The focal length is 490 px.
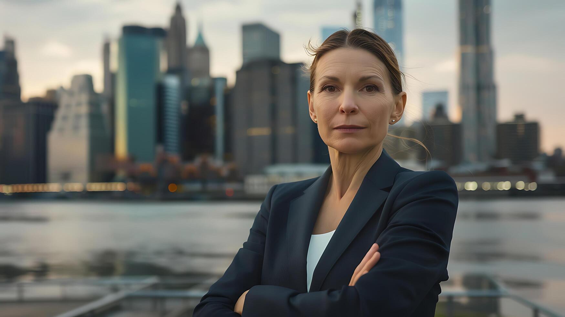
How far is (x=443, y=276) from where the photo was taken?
1584 millimetres

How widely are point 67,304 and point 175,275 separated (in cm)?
1786

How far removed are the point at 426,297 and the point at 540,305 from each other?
4.06m

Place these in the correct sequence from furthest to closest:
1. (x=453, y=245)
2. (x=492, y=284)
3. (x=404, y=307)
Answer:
(x=453, y=245)
(x=492, y=284)
(x=404, y=307)

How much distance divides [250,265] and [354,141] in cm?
64

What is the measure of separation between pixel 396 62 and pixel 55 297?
7205 millimetres

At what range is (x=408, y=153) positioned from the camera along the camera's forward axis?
2.48 metres

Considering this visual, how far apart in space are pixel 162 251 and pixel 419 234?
4000 cm

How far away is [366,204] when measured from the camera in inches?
64.6

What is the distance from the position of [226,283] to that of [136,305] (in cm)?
443

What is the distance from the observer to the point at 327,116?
5.35 feet

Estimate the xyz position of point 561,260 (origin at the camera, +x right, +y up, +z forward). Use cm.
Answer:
(1991, -728, 3475)

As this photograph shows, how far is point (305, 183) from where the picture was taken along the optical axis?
200 cm

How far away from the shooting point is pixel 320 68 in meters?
1.71

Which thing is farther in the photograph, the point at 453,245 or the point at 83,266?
the point at 453,245

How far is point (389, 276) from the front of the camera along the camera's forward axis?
146 cm

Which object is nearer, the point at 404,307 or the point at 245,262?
the point at 404,307

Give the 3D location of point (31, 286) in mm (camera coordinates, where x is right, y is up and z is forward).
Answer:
(-3725, -1891, 7238)

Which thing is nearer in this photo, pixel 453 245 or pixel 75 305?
pixel 75 305

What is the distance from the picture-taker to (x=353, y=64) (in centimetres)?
162

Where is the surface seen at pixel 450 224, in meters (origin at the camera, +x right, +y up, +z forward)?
(0.54, -0.21, 1.56)

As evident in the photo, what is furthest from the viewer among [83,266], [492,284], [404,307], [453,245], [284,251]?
[453,245]

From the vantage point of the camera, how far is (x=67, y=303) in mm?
7098
